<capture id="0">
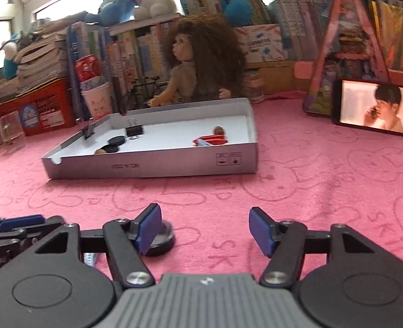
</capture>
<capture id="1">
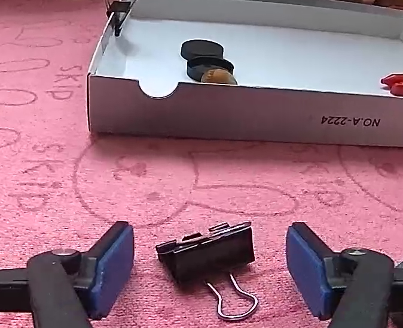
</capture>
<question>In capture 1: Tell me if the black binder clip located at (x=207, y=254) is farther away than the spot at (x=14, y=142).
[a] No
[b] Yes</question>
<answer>[a] No</answer>
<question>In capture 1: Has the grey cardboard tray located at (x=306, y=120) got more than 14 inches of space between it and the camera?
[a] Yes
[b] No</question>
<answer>[b] No</answer>
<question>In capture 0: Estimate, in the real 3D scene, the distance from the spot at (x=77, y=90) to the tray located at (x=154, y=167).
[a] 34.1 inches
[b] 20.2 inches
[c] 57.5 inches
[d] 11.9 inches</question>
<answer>[b] 20.2 inches</answer>
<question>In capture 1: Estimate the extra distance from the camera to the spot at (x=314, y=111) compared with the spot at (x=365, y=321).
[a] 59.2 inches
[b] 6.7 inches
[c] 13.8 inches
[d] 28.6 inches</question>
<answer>[b] 6.7 inches</answer>
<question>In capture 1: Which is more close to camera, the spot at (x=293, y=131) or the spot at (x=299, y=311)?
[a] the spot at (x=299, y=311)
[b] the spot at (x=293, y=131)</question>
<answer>[a] the spot at (x=299, y=311)</answer>
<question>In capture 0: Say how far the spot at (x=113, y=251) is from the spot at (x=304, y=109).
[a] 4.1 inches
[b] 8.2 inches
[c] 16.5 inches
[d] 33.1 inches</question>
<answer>[c] 16.5 inches</answer>
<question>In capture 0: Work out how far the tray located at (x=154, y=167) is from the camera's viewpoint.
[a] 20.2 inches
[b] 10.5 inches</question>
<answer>[b] 10.5 inches</answer>
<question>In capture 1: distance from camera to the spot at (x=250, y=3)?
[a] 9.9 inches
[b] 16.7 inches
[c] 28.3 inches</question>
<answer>[b] 16.7 inches</answer>
